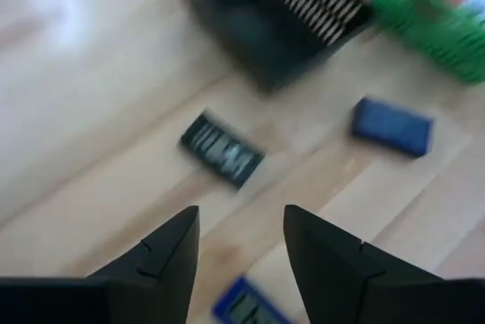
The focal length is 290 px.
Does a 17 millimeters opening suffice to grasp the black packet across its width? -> No.
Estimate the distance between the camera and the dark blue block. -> 241 millimeters.
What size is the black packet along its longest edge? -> 61 millimeters.
